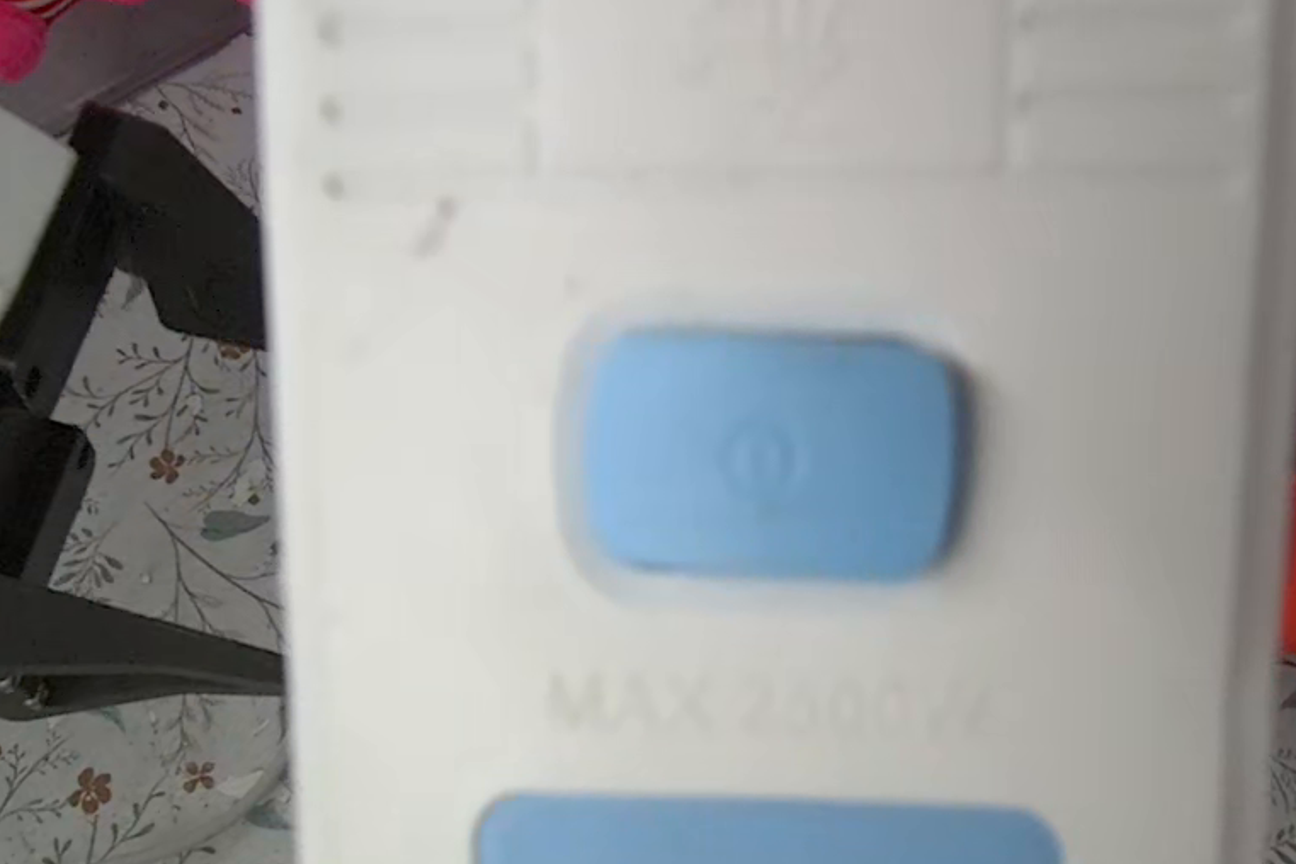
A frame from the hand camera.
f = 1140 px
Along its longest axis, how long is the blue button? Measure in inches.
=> 0.8 inches
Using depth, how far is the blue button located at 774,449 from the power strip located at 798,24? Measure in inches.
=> 0.8 inches
